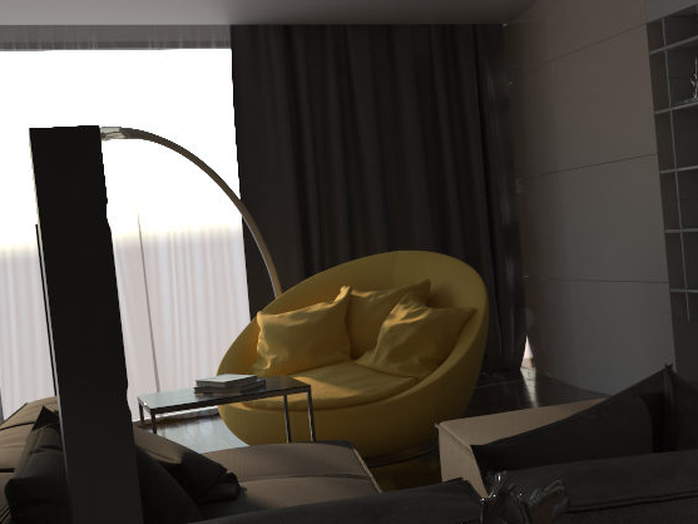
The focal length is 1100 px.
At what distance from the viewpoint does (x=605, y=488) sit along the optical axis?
1.73m

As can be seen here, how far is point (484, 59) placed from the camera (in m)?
7.80

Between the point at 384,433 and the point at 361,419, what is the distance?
12 cm

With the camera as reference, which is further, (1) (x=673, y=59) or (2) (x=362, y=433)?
(1) (x=673, y=59)

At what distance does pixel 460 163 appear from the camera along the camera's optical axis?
25.8ft

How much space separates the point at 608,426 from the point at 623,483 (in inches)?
11.9

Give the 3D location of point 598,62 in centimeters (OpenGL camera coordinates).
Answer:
(145, 116, -631)

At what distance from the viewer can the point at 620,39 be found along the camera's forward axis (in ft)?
19.8

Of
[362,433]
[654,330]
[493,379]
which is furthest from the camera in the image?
[493,379]

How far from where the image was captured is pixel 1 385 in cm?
704

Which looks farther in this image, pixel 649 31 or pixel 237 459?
pixel 649 31

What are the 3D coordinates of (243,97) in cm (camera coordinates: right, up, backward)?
(-67, 106, -725)

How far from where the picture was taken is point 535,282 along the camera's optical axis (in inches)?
303

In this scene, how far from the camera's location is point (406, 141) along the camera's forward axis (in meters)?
7.62

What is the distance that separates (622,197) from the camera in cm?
620

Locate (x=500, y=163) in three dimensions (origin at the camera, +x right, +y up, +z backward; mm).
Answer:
(1103, 715, -7939)

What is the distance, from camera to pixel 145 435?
9.95 ft

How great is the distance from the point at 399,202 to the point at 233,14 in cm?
177

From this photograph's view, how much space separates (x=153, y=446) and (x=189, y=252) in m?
4.60

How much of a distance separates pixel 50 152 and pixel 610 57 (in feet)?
17.6

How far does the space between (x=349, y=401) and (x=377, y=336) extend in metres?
0.66

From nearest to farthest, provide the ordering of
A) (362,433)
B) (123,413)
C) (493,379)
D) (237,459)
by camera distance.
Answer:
(123,413), (237,459), (362,433), (493,379)

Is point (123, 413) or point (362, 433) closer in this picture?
point (123, 413)
